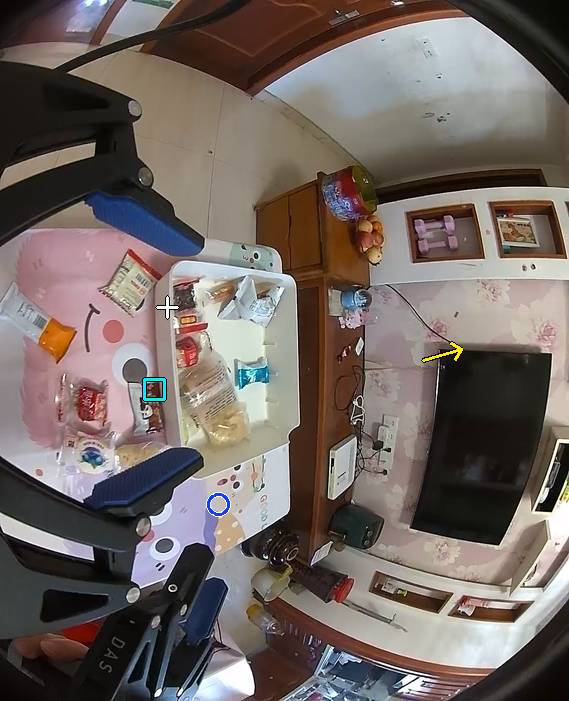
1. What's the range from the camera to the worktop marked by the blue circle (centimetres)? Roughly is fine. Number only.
48
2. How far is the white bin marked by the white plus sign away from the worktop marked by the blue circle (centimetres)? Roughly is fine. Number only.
40
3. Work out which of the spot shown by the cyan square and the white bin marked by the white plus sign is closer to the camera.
white bin marked by the white plus sign
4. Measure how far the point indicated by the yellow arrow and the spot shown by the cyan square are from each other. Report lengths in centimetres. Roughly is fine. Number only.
134
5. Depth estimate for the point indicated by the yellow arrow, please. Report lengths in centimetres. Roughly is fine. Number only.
110
